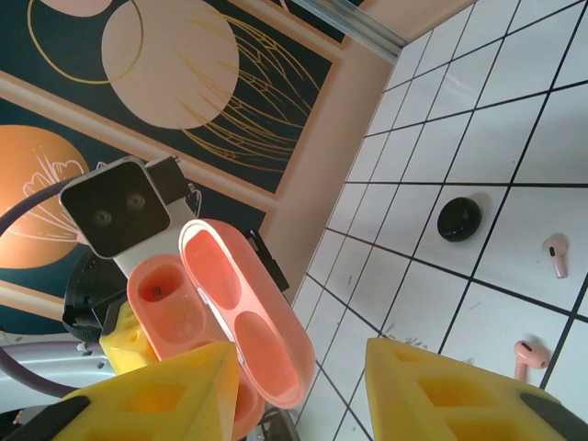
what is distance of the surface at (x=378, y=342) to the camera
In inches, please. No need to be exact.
3 in.
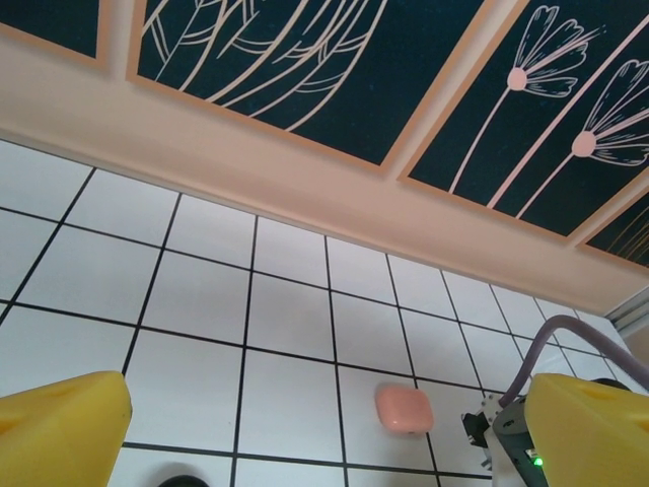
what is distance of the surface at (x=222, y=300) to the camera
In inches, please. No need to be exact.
17 in.
